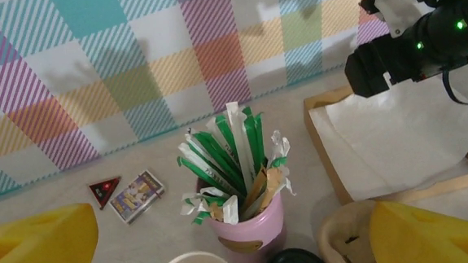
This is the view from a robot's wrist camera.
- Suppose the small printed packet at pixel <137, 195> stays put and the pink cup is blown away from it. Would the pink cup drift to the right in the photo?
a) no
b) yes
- b)
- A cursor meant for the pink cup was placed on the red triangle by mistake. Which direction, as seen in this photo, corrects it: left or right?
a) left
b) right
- b)
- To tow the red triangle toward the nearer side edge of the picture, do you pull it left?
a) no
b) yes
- b)
